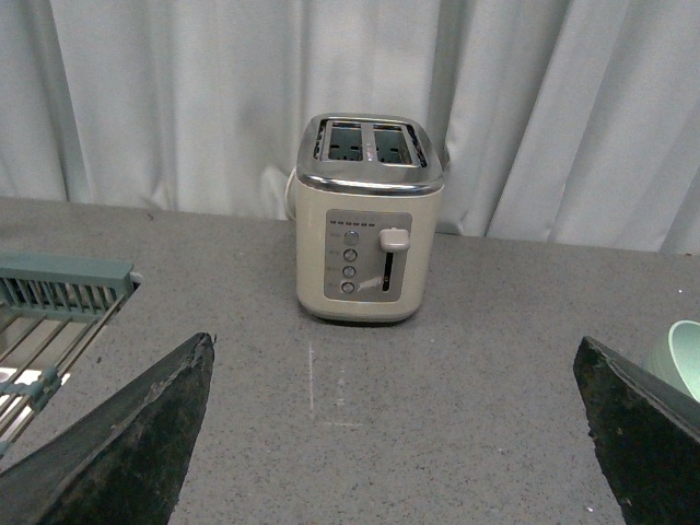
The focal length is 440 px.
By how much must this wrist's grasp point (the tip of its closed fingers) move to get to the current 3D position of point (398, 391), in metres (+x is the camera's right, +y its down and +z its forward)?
(0.039, 0.103, 0.334)

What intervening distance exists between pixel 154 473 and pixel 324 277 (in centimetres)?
39.0

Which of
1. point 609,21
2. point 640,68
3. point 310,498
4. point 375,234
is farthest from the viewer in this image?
point 640,68

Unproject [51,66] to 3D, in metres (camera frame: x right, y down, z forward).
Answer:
(-0.437, -0.298, 0.635)

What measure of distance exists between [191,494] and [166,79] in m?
0.557

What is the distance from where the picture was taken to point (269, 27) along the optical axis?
582 mm

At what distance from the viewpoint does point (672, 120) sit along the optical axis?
0.587 meters

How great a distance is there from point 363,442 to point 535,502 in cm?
14.6

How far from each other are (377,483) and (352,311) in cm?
18.7

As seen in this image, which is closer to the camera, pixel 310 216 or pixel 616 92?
pixel 310 216

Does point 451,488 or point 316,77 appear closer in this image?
point 451,488

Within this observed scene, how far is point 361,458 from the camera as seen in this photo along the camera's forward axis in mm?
372

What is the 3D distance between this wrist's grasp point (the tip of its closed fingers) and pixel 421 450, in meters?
0.317

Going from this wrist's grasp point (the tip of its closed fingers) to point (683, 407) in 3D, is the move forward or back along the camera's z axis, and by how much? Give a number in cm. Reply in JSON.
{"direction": "back", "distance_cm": 2.8}

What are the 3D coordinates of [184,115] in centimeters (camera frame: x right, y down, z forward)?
(-24.7, -22.9, 64.9)

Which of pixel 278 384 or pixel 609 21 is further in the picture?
pixel 609 21

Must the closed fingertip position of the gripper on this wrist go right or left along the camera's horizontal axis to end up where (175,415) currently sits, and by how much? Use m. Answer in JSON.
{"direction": "left", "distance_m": 0.043}

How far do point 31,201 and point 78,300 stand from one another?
10.76 inches

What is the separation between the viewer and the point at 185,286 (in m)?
0.563

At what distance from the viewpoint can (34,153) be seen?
27.39 inches

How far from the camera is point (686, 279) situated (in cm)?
64.7

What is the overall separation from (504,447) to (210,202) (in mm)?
572

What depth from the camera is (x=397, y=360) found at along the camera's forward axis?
471mm

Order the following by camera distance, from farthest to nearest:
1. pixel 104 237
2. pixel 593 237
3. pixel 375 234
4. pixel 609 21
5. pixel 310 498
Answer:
pixel 593 237 > pixel 104 237 > pixel 609 21 > pixel 375 234 > pixel 310 498

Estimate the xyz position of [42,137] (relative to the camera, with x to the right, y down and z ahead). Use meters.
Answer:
(-0.487, -0.209, 0.685)

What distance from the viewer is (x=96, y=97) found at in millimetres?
631

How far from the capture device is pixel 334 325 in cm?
51.1
